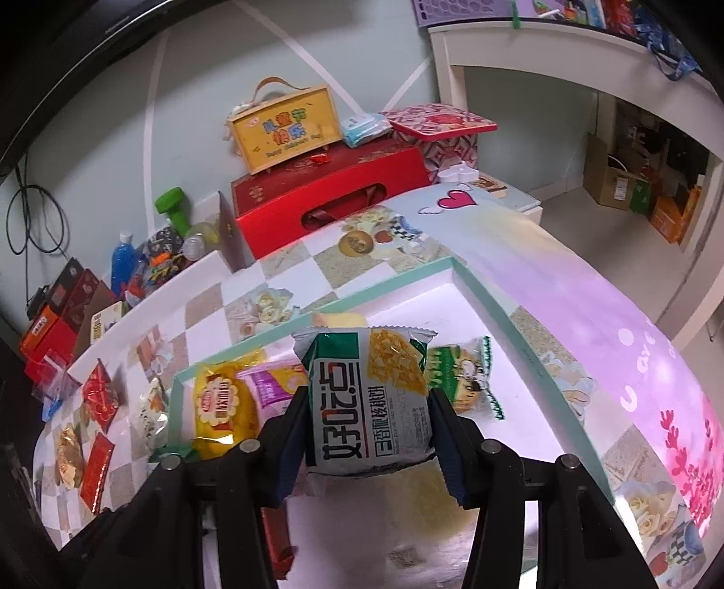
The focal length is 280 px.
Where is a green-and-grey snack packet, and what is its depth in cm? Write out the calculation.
Position in the image: (367, 403)
Endpoints: (310, 402), (427, 400)
Apparent size = √((427 - 310)² + (402 - 400)²) = 117 px
Real size ≈ 4.6 cm
Depth = focal length × real size / apparent size = 280 × 4.6 / 117 = 11.0 cm
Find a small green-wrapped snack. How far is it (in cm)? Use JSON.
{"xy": [462, 376], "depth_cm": 17.0}
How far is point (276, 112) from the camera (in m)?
0.394
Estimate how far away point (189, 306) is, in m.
0.318
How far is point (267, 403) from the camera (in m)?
0.167
